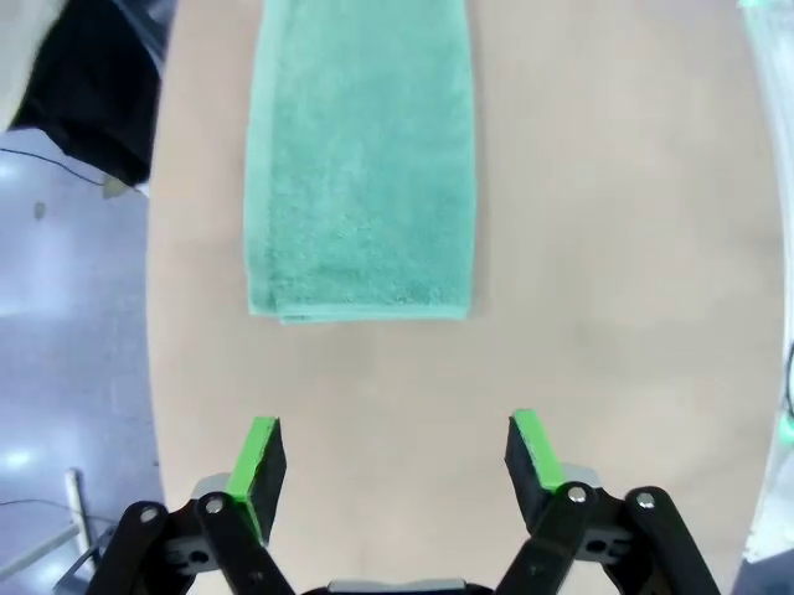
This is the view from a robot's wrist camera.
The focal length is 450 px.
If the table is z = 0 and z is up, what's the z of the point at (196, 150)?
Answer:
around 0.0 centimeters
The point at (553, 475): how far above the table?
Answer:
around 23.8 centimeters
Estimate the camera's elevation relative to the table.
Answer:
around 34.4 centimeters
